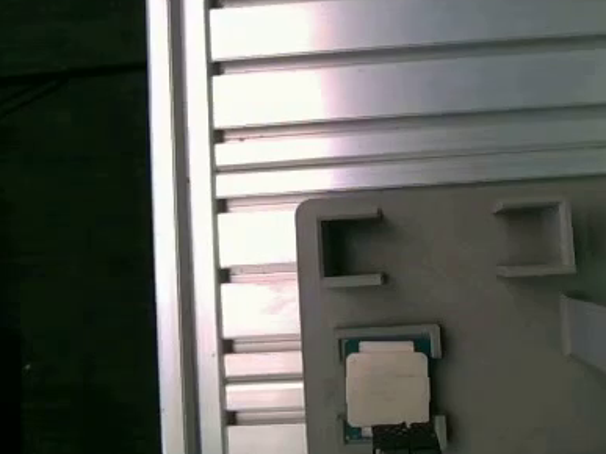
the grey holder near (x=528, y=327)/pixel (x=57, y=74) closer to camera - The grey holder near (x=528, y=327).
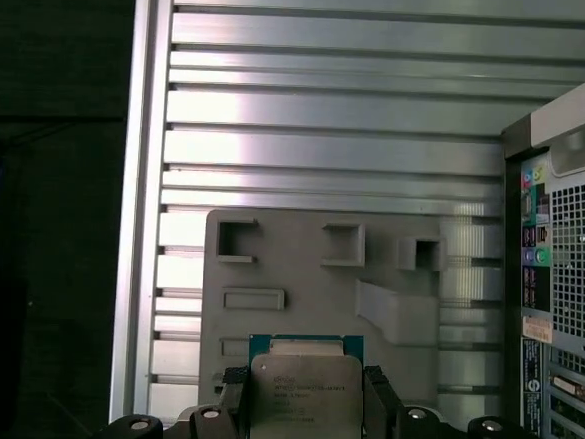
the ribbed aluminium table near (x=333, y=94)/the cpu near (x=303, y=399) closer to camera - The cpu.
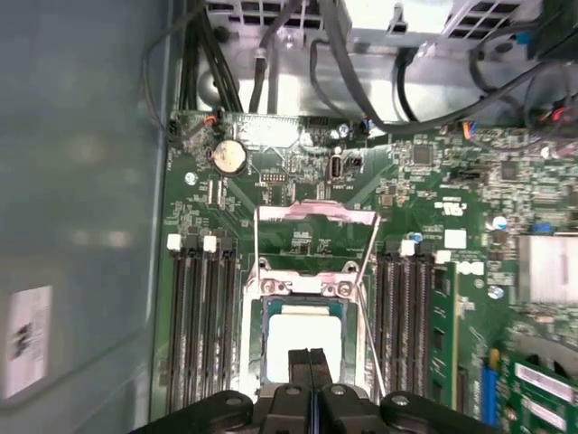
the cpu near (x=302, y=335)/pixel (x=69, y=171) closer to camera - Pixel (x=69, y=171).
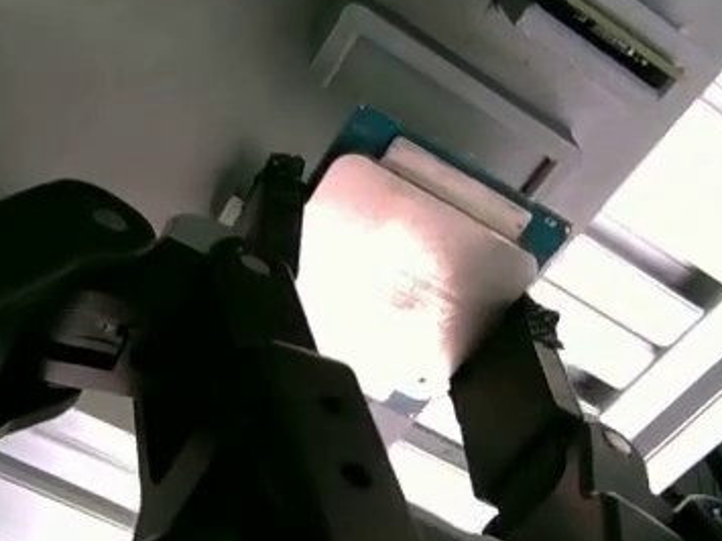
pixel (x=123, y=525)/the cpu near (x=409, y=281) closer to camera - The cpu near (x=409, y=281).
